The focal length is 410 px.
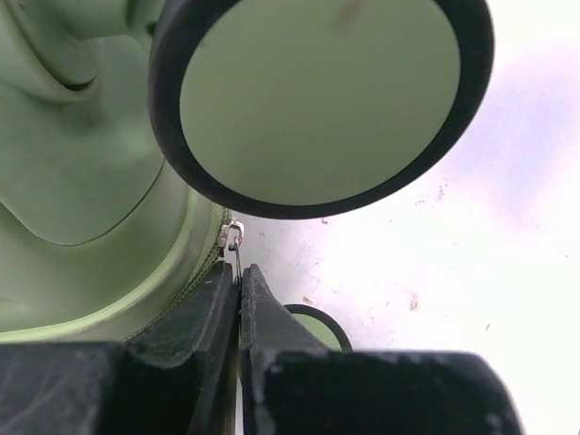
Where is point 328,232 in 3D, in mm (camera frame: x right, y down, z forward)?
(26, 10, 291)

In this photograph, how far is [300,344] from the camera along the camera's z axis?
0.077 metres

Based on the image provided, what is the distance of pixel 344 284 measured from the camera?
0.875ft

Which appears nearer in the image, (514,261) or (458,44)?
(458,44)

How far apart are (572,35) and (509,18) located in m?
0.059

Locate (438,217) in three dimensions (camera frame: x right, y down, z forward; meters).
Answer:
(0.104, 0.000, 0.296)

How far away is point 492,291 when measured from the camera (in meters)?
0.264

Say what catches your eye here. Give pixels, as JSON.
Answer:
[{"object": "green hub", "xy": [318, 87]}]

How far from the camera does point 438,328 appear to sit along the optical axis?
0.821 feet

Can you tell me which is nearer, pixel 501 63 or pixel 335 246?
pixel 335 246

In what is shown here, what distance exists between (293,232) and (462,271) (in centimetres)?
11.3

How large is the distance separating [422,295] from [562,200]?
13.2 cm

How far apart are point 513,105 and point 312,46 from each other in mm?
352

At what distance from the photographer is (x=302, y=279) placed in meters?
0.269

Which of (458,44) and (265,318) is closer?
(458,44)

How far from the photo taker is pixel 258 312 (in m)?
0.095

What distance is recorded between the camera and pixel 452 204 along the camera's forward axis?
11.95 inches

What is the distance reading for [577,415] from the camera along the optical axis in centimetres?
22.3
